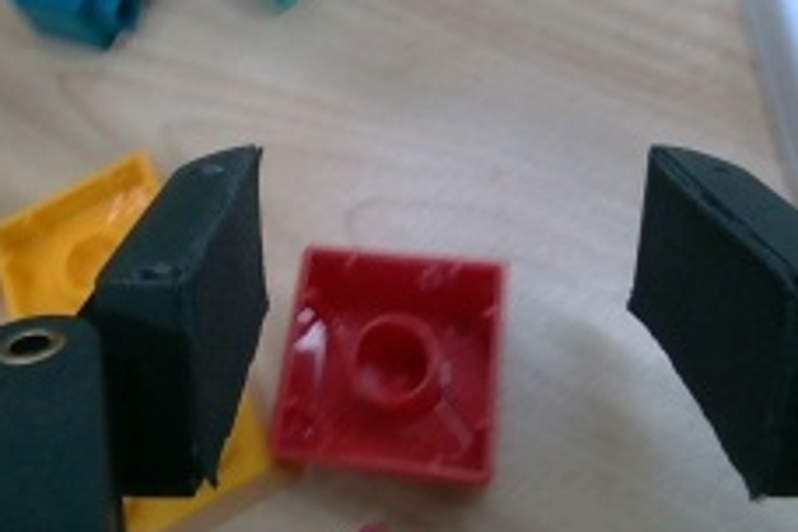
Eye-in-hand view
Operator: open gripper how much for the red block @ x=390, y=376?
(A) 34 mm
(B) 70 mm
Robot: A
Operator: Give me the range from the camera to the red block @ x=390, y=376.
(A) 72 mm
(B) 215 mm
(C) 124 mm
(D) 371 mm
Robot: C
